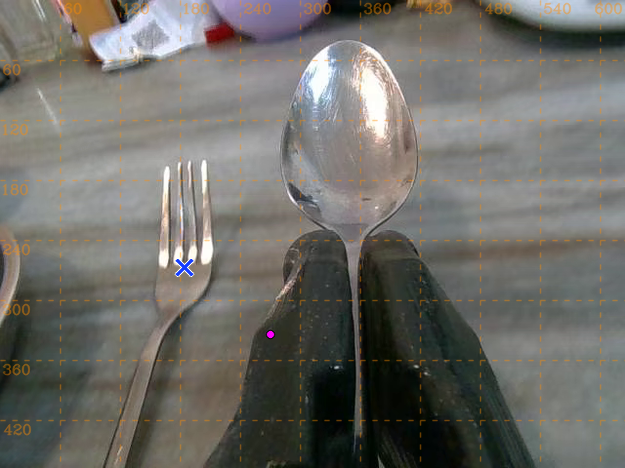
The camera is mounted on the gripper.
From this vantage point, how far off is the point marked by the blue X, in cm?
I'd say 15.9 centimeters.

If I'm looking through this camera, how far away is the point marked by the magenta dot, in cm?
That's 6.5 centimeters.

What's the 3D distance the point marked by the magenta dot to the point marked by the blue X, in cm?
Looks like 10.5 centimeters.

